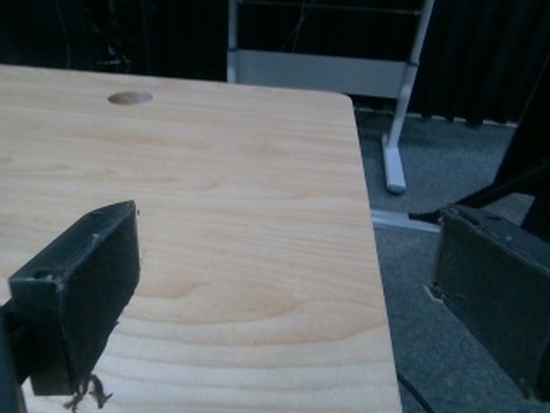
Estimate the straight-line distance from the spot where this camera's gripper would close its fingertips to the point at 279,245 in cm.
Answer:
11.0

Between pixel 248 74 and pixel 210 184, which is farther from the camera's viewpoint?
pixel 248 74

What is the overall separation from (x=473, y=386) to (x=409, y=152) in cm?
120.1

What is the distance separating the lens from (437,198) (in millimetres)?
1483

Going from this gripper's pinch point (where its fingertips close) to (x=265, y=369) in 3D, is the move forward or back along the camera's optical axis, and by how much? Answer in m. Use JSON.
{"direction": "forward", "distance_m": 0.042}

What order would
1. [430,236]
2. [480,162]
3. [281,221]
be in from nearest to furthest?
[281,221], [430,236], [480,162]

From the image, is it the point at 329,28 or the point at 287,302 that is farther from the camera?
the point at 329,28

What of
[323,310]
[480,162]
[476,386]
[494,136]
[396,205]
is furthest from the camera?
[494,136]

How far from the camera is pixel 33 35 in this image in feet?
4.480

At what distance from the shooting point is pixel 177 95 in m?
0.436

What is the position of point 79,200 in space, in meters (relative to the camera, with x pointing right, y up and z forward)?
(-0.131, 0.004, 0.242)

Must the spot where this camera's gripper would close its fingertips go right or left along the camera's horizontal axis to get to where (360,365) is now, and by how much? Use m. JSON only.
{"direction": "right", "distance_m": 0.035}

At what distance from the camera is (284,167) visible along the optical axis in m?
0.304

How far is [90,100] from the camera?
0.402 meters

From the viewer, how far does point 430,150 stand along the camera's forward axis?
1857 mm

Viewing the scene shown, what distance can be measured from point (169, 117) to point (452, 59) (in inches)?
74.32

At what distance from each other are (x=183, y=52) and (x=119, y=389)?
1682mm

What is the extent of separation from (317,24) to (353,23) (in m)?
0.151

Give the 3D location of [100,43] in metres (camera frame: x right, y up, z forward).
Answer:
(-0.722, 0.673, 1.490)

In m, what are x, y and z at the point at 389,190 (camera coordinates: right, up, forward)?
(0.444, 0.064, 1.497)

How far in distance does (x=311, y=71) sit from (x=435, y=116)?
923 mm

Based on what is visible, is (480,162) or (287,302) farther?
(480,162)

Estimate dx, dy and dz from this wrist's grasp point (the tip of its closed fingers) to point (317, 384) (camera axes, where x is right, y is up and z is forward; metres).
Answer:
(0.016, -0.065, 0.039)

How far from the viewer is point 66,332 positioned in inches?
2.46

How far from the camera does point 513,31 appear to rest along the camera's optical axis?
1803 millimetres

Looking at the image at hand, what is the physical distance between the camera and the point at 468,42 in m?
1.823

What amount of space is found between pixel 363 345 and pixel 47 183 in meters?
0.234
